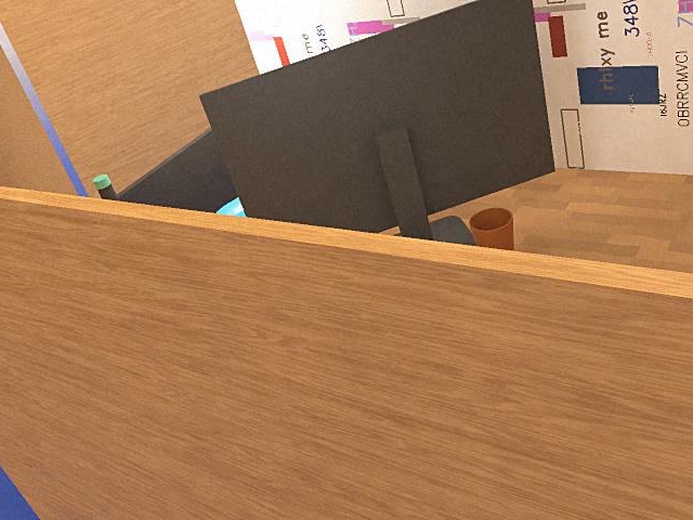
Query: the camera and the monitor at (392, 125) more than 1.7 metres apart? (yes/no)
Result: No
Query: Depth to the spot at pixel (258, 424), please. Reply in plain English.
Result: I'd estimate 0.743 metres.
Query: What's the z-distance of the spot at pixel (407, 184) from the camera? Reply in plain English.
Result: It's roughly 1.404 metres from the lens.
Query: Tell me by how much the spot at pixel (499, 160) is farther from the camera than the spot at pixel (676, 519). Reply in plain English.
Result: My estimate is 0.964 metres.
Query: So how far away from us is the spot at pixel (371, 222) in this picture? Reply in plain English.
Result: Roughly 1.458 metres.
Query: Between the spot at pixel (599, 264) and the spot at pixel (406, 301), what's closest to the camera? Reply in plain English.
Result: That's the spot at pixel (599, 264).
